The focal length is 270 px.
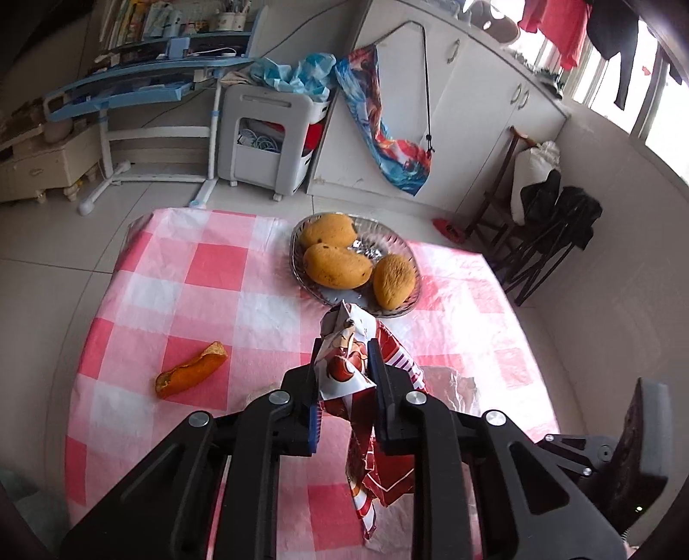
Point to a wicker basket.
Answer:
[405, 250]

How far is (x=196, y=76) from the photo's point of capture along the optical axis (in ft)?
1.650

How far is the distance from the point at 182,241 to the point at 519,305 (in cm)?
139.3

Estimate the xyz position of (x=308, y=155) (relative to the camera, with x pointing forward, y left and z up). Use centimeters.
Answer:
(98.3, 13.8, 49.9)

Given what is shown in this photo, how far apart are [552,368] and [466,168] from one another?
1075 mm

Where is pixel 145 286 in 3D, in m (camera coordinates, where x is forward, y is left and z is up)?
(0.195, 0.181, -0.007)

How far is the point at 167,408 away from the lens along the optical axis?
143 mm

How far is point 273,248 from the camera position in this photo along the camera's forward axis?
0.909 ft

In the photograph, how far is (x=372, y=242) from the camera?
0.305 meters

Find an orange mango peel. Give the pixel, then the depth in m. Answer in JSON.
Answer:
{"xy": [192, 375], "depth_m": 0.157}

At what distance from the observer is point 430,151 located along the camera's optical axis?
3.303 ft

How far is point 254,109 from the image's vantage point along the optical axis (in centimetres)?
77.2

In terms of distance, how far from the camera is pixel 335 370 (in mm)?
82

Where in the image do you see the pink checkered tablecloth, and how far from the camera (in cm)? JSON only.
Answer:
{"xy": [215, 280], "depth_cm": 22.8}

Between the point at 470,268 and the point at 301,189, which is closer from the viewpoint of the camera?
the point at 470,268

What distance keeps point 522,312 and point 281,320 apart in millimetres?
1315

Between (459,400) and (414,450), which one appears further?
(459,400)

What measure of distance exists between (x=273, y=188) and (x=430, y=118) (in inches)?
28.56

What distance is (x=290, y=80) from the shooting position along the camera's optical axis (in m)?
0.717

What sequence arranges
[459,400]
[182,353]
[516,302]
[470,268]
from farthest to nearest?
[516,302] > [470,268] > [459,400] > [182,353]
